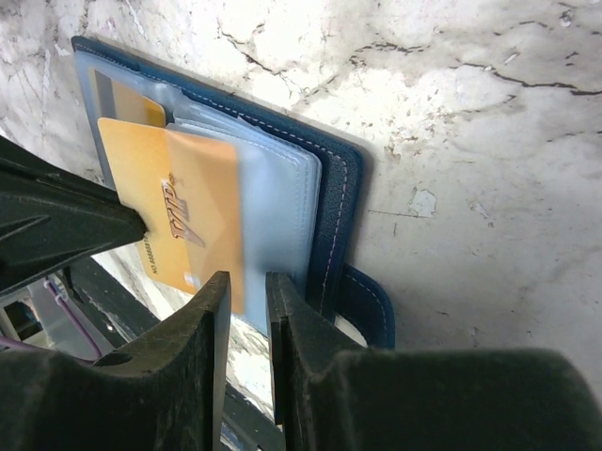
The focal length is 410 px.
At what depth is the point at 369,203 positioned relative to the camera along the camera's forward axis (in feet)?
0.380

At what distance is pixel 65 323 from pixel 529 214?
2.005 ft

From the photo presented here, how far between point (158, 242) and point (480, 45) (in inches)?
5.38

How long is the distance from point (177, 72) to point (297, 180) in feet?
0.229

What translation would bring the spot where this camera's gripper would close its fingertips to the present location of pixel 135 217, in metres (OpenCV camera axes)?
(-0.049, -0.023, 0.014)

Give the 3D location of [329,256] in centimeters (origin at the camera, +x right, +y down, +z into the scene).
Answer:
(0.9, 1.0, 12.9)

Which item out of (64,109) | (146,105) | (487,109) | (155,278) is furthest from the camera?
(64,109)

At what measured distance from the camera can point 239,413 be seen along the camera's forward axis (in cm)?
25.6

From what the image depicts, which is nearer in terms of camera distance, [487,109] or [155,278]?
[487,109]

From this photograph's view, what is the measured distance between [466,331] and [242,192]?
7.8 centimetres

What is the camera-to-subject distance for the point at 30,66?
9.85 inches

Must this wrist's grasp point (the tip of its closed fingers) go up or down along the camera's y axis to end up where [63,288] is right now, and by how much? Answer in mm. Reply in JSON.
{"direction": "down", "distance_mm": 59}

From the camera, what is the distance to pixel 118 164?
151 mm

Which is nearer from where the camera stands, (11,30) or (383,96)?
(383,96)

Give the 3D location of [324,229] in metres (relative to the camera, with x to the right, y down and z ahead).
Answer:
(0.007, 0.001, 0.126)

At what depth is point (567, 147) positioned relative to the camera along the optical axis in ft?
0.262

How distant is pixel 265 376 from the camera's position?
0.207m

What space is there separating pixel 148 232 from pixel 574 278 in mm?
146

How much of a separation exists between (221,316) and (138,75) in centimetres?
10.1

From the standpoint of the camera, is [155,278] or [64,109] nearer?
[155,278]

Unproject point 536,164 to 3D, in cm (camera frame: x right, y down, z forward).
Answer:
(4.7, -1.2, 8.4)

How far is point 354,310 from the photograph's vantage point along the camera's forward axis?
0.442 ft

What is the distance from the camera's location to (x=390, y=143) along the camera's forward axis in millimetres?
104

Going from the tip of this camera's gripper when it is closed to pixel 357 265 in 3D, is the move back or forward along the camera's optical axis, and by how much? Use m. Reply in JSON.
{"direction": "back", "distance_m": 0.019}

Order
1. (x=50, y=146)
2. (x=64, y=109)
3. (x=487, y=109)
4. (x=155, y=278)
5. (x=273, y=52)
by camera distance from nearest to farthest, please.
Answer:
(x=487, y=109) → (x=273, y=52) → (x=155, y=278) → (x=64, y=109) → (x=50, y=146)

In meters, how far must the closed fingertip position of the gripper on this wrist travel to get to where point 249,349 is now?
0.073

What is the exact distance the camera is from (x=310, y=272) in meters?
0.137
